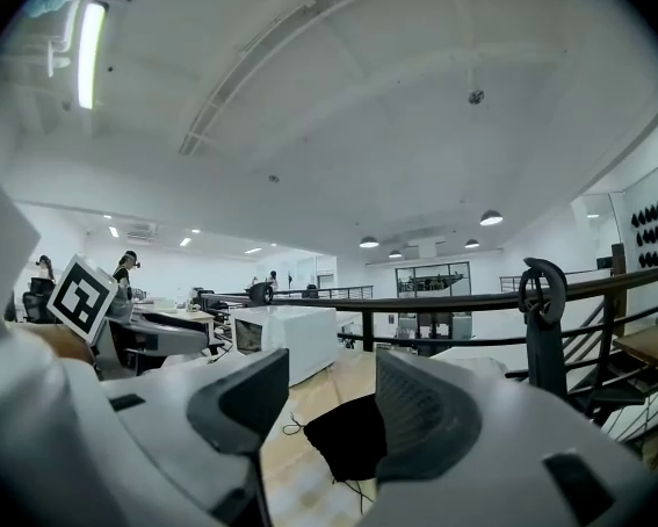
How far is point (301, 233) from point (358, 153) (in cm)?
245.1

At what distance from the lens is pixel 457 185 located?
3.371 m

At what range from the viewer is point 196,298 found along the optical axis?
2.483m

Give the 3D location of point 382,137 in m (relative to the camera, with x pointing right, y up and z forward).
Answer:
(0.894, 2.128, 2.516)

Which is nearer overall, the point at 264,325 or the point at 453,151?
the point at 264,325

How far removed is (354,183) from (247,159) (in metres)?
2.292

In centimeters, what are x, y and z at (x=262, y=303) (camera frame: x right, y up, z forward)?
(-45.3, -27.4, 114.5)

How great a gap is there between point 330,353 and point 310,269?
20.776 ft

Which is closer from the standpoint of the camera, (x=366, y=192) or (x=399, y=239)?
(x=366, y=192)

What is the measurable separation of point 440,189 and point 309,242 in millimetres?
3686

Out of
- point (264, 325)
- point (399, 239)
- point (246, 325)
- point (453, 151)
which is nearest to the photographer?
point (264, 325)

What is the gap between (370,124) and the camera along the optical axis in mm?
2299

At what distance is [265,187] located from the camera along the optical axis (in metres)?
3.432

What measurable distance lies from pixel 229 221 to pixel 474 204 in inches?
243.58

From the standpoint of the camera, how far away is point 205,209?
2749 millimetres

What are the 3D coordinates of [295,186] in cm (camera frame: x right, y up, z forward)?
(-77.2, 176.5, 378.3)

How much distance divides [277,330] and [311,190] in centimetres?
393.8

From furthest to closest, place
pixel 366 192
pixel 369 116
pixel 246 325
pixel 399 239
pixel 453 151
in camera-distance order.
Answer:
pixel 399 239 > pixel 366 192 > pixel 453 151 > pixel 369 116 > pixel 246 325

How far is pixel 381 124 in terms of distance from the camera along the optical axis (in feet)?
7.481

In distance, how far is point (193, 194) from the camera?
250.2cm

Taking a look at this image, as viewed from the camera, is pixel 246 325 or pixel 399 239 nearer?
pixel 246 325

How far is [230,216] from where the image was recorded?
3.142 metres

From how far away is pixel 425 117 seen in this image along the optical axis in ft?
6.654
